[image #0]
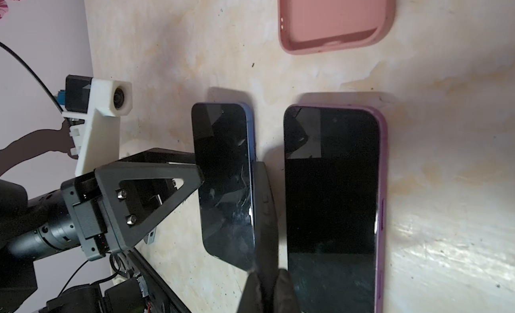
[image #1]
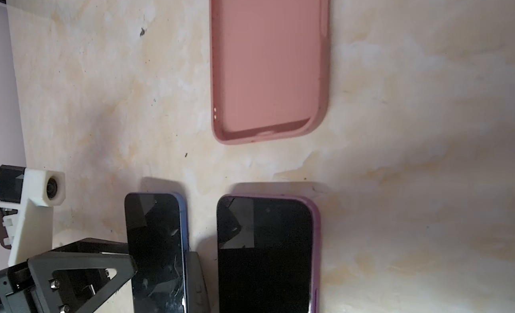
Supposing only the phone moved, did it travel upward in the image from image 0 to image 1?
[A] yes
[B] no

B

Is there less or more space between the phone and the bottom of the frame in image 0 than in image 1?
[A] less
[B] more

B

